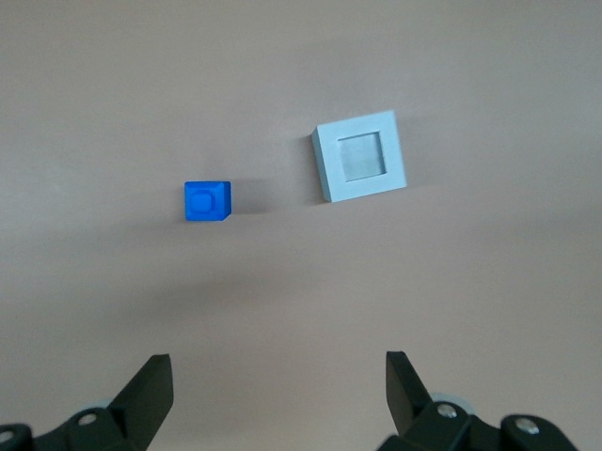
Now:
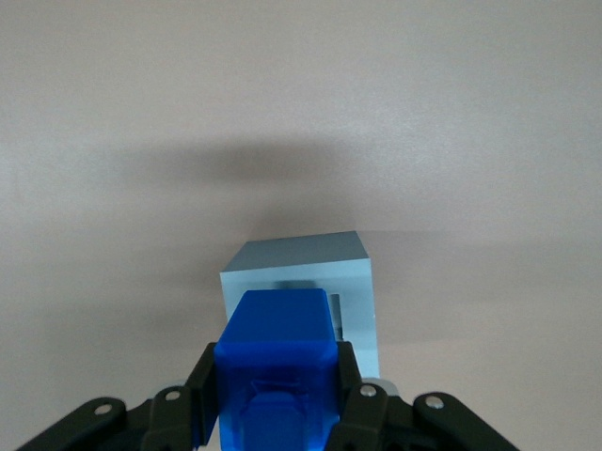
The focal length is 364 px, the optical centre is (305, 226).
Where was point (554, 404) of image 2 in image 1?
[503, 218]
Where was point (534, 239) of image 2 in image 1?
[477, 117]
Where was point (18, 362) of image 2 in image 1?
[166, 231]
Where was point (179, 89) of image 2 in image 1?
[265, 44]
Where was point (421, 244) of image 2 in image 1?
[414, 126]
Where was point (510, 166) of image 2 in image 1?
[458, 75]
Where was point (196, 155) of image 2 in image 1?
[278, 83]
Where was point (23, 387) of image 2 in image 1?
[169, 249]
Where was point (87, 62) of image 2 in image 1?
[209, 32]
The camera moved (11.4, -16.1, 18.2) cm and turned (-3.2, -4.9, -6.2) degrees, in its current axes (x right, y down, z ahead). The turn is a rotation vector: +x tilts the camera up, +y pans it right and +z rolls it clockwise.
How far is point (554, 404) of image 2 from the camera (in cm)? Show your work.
In image 1: (503, 218)
Lens distortion: small
Corrected for the turn = (503, 218) rotated by (3.2, 4.9, 6.2) degrees = (546, 221)
Parallax in y = 221 − 404 = -183 px
Pixels from centre = 221 − 226 = -5 px
Depth = (focal length × move down − pixels from centre × move ahead) / parallax = (364 × (-16.1) − (-5) × 18.2) / (-183) = (-5860.4 − (-91)) / (-183) = -5769.4 / (-183) = 31.5 cm
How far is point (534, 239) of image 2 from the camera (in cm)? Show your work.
In image 1: (477, 117)
Lens distortion: small
Corrected for the turn = (477, 117) rotated by (3.2, 4.9, 6.2) degrees = (533, 111)
Parallax in y = 111 − 239 = -128 px
Pixels from centre = 111 − 226 = -115 px
Depth = (focal length × move down − pixels from centre × move ahead) / parallax = (364 × (-16.1) − (-115) × 18.2) / (-128) = (-5860.4 − (-2093)) / (-128) = -3767.4 / (-128) = 29.4 cm
